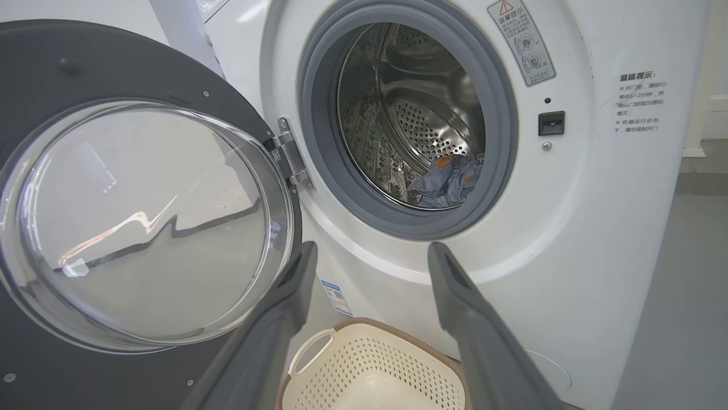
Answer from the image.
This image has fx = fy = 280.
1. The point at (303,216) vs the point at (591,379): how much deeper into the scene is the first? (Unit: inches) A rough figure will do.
The point at (303,216) is more remote from the camera than the point at (591,379) by 9 inches.
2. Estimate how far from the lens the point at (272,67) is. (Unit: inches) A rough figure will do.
The distance between the camera and the point at (272,67) comes out to 16 inches.
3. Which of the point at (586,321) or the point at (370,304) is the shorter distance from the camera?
In the depth comparison of the point at (586,321) and the point at (370,304), the closer one is the point at (586,321).
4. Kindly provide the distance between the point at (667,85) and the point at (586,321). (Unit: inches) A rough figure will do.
As the crow flies, the point at (667,85) to the point at (586,321) is 10 inches.
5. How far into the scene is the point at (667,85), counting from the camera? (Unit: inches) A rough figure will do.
The image puts the point at (667,85) at a depth of 7 inches.
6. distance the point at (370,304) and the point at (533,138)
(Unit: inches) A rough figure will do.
Measured in 3D, the distance from the point at (370,304) to the point at (533,138) is 17 inches.
